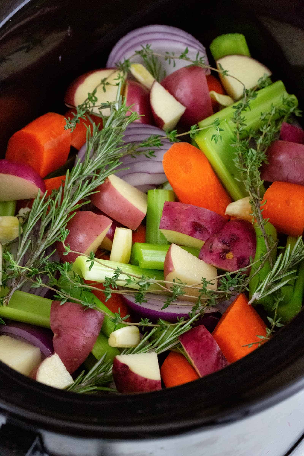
How far away does the raw vegetable at (158, 46) sit from the point where this was shot? (Unit: cm) Answer in JSON.

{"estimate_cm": 53}

Any idea how wide the green celery stick at (255, 109) is? (Unit: cm) Answer in JSON.

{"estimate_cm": 2}

How far should the jaws open to grab the orange carrot piece at (194, 179)? (Unit: cm) Answer in JSON.

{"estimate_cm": 3}

Please give distance of the red potato at (74, 332) from the orange carrot piece at (194, 179). (Unit: cm) Answer in JSON.

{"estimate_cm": 15}

Can you tell me whether the raw vegetable at (158, 46) or the red potato at (74, 332) is the bigger object? Answer in JSON.

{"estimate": "raw vegetable"}

